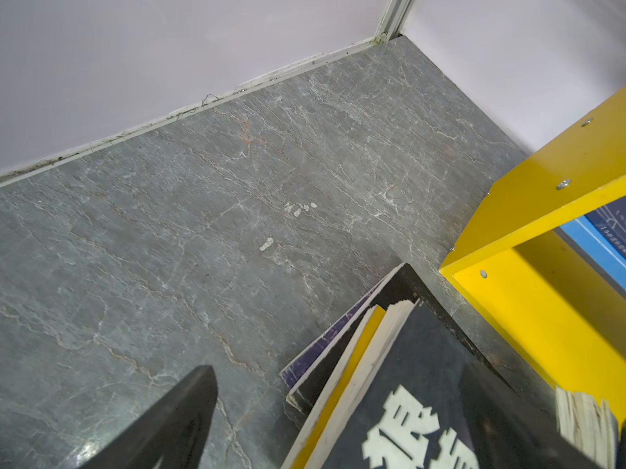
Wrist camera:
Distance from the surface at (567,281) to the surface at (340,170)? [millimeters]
342 millimetres

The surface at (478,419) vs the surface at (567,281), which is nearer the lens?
the surface at (478,419)

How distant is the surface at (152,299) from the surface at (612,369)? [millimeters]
516 millimetres

